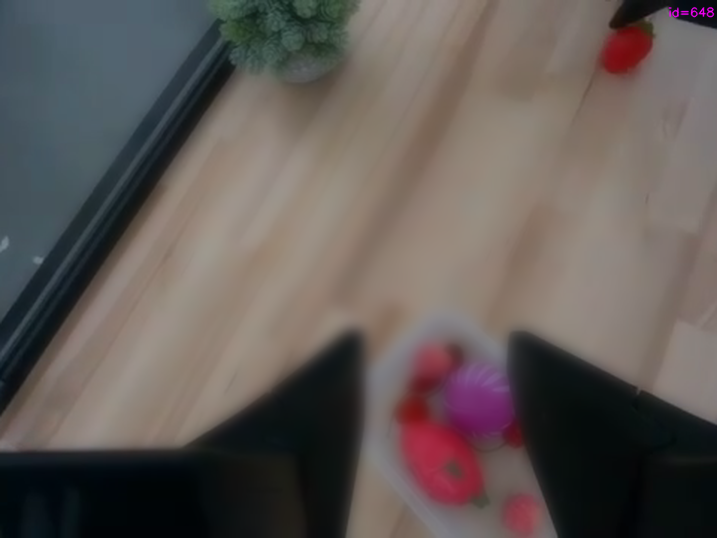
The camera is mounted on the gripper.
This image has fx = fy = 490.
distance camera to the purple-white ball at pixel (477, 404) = 0.341 m.
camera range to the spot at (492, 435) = 0.345 m.
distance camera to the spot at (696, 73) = 0.448 m.
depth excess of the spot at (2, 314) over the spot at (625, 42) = 1.189 m.
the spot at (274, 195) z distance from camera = 0.509 m.
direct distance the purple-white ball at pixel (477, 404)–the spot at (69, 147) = 1.996 m.
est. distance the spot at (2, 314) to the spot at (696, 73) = 1.925 m.
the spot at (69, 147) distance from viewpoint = 1.872 m.
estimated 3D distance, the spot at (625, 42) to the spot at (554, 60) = 0.069 m.
